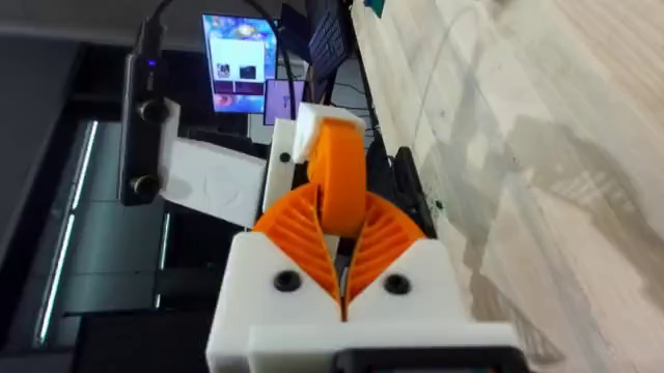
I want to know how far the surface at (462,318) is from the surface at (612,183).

roughly 5.9 in

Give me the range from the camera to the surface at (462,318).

roughly 5.1 in

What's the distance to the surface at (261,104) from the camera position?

roughly 98.8 in

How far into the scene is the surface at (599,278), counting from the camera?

roughly 8.7 in

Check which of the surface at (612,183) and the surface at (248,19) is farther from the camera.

the surface at (248,19)

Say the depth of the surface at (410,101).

roughly 19.4 in

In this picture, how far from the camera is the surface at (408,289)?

roughly 5.6 in

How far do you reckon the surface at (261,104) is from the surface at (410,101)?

roughly 84.2 in

